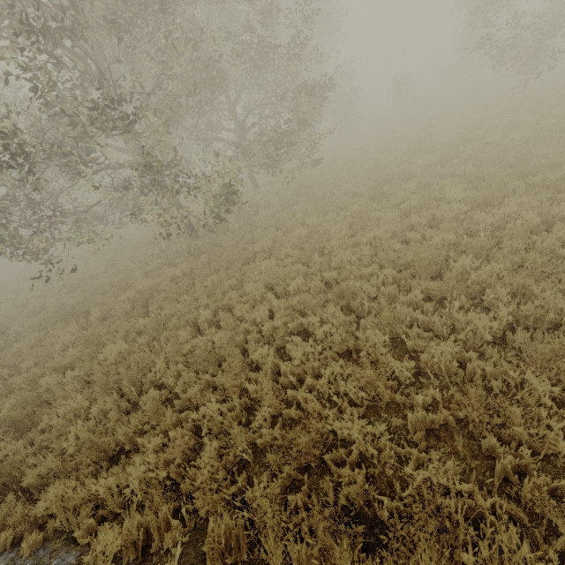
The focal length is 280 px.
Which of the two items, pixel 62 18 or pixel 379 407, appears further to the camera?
pixel 62 18

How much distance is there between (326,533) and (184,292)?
787 cm

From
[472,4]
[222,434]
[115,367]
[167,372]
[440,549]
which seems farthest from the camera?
[472,4]

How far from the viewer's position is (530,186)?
7.48m

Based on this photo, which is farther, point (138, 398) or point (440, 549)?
point (138, 398)

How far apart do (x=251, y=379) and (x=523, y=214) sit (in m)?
6.82

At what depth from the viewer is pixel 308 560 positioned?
2.99 m

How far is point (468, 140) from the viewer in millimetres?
12422

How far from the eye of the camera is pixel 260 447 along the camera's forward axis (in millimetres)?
4367

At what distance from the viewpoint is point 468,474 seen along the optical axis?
10.9ft

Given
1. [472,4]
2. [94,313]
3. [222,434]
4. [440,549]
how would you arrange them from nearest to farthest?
[440,549]
[222,434]
[94,313]
[472,4]

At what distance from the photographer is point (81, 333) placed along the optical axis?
923 cm

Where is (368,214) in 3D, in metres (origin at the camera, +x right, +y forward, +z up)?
(2.92, 9.59, 2.29)

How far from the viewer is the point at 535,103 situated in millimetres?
13117

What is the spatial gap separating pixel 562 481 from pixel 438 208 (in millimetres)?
6976

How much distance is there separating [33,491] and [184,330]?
3.87 metres

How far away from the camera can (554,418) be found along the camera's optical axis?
2.93 meters

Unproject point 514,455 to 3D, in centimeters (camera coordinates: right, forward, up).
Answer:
(264, 321, -197)

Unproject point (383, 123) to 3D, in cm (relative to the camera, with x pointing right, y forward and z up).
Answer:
(853, 2384, 1345)

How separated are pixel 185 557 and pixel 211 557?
65 cm

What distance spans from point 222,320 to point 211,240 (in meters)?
5.79

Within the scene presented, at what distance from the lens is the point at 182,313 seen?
816cm

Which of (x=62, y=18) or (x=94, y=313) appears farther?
(x=94, y=313)
